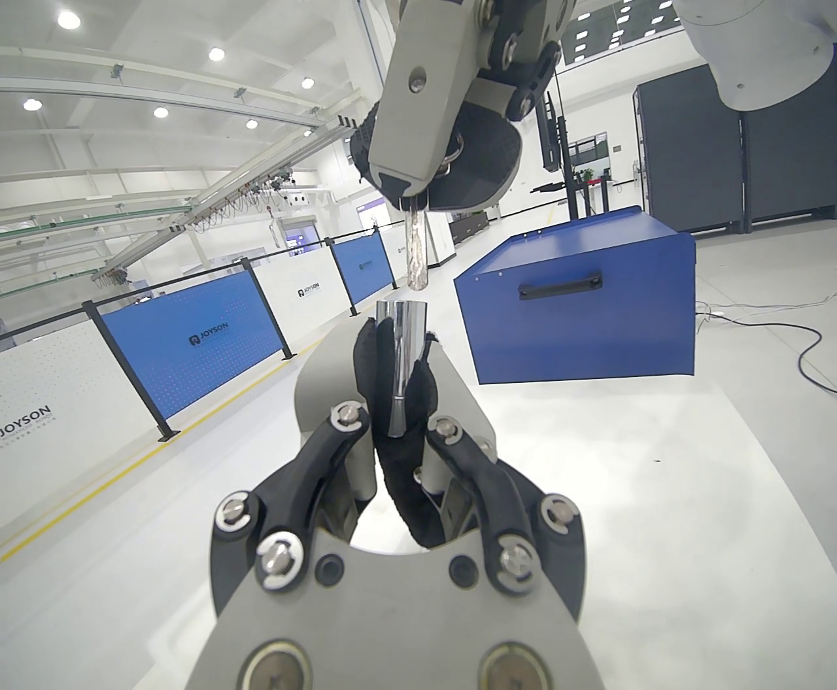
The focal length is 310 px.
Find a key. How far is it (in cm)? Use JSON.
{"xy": [416, 251], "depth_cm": 11.4}
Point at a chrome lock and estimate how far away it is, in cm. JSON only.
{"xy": [403, 346], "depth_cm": 11.5}
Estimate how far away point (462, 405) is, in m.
0.10
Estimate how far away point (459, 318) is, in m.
3.09
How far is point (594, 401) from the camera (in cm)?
50.2
